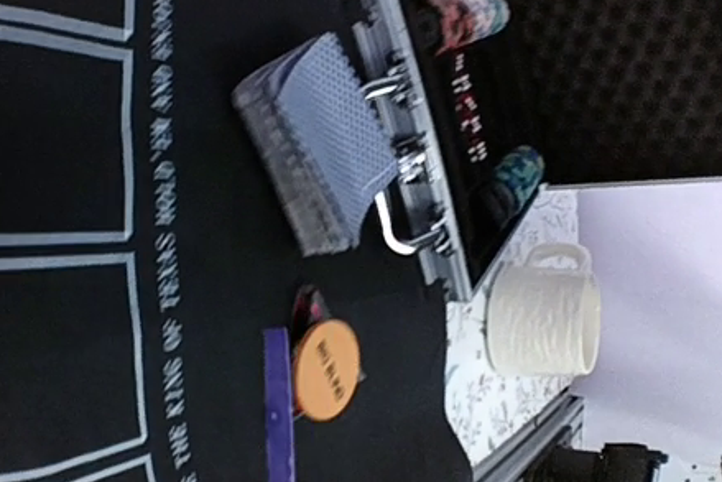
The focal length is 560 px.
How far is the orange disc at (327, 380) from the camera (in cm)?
27.7
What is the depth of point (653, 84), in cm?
38.7
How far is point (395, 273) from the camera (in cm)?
33.8
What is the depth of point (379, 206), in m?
0.315
